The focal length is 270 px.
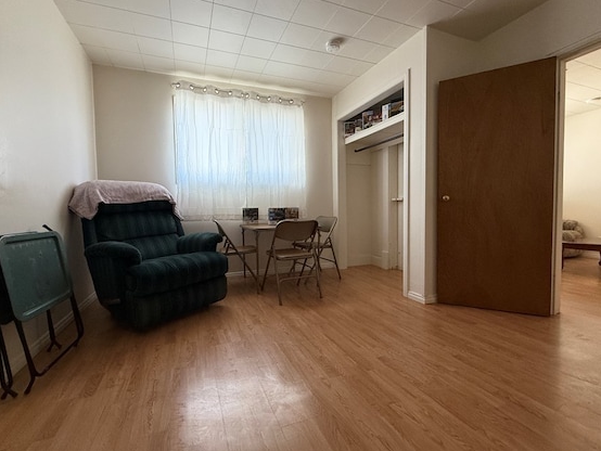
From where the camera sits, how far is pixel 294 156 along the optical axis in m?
3.67

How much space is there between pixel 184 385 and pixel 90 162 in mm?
2536

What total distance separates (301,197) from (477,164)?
2.07 metres

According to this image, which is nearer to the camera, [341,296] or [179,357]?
[179,357]

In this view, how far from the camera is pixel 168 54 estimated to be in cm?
267

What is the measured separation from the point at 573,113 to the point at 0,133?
712cm

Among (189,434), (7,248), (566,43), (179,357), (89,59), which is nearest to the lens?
(189,434)

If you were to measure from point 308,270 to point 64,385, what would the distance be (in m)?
2.70

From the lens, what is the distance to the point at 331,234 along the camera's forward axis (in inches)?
144

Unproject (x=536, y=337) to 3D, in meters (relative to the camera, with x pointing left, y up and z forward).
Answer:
(-1.58, -0.75, 1.85)

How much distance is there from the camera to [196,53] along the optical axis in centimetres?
266

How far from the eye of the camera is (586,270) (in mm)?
3693

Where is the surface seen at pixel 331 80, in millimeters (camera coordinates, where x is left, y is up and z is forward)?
(-383, 1837, 3388)

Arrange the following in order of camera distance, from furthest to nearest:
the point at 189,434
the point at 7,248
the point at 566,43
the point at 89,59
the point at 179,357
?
1. the point at 89,59
2. the point at 566,43
3. the point at 179,357
4. the point at 7,248
5. the point at 189,434

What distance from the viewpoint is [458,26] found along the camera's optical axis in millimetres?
2392

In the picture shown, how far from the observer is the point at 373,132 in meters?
3.28

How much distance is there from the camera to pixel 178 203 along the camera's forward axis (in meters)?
3.13

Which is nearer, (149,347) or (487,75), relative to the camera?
(149,347)

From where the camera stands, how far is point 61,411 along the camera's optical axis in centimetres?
116

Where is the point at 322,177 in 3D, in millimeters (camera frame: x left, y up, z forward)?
(-314, 707, 3908)

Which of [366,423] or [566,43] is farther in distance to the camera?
[566,43]

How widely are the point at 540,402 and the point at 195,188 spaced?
3296 mm

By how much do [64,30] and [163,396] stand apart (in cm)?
288
